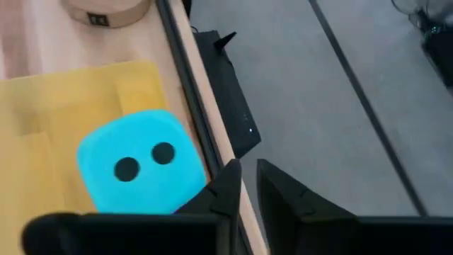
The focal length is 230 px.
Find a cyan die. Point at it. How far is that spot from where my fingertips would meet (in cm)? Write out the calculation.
Where the fingertips would meet: pixel (250, 167), depth ~ 10.9 cm
Cyan die: pixel (138, 170), depth ~ 16.3 cm
Ahead = object depth - fingertip depth = 16.3 - 10.9 = 5.4 cm
Right of the fingertips ~ -7.4 cm
Down from the fingertips ~ 1.2 cm
Straight-line distance = sqrt(ahead**2 + right**2 + down**2) = sqrt(5.4**2 + (-7.4)**2 + 1.2**2) = 9.2 cm
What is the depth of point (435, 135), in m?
1.73
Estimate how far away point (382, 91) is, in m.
1.72
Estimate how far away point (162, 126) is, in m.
0.18
